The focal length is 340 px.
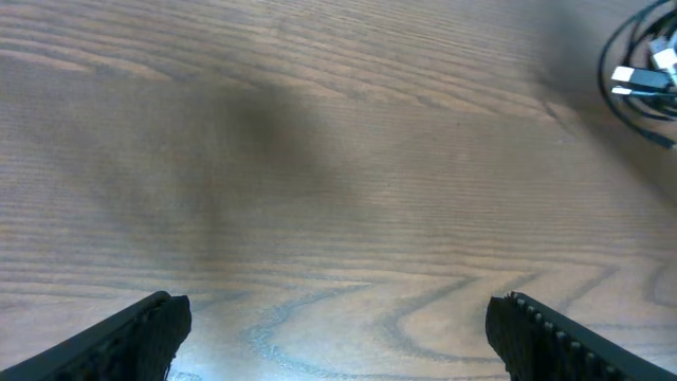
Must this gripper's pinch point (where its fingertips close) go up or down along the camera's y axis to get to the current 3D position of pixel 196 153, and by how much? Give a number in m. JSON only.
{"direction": "up", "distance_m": 0.065}

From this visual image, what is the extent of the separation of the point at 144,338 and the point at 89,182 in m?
0.24

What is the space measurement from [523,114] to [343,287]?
301 millimetres

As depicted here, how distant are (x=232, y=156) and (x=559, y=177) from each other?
366 mm

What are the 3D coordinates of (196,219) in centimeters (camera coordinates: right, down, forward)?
(-11.6, 2.3, 27.4)

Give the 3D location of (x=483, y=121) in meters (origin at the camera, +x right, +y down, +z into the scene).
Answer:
(0.162, -0.079, 0.389)

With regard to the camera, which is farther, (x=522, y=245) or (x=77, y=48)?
(x=522, y=245)

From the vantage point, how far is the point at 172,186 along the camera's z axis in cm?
27.6

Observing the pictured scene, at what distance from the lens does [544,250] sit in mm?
368

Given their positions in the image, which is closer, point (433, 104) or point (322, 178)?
point (322, 178)

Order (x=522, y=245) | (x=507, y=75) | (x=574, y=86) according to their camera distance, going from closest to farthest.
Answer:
(x=522, y=245), (x=507, y=75), (x=574, y=86)

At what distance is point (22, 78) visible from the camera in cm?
26.3

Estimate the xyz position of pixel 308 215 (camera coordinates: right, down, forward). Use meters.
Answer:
(-0.029, 0.021, 0.302)

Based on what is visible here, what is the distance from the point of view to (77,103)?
270 millimetres

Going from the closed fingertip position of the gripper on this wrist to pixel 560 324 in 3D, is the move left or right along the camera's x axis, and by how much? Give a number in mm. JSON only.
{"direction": "right", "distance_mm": 47}

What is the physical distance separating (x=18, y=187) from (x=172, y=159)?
104 millimetres

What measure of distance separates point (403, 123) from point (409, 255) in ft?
0.44

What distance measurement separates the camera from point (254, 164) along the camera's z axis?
300mm

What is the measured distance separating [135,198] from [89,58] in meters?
0.13

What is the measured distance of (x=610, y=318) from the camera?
1.217ft

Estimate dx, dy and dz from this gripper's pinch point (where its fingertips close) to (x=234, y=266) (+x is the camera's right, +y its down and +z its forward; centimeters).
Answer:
(-8.4, 2.6, 17.9)

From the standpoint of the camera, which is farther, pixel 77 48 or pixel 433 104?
pixel 433 104

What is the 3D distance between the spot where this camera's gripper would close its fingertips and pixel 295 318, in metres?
0.20

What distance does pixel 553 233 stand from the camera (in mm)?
377

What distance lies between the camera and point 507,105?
407mm

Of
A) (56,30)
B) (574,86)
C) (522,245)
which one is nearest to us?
(56,30)

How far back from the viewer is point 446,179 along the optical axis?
0.35 m
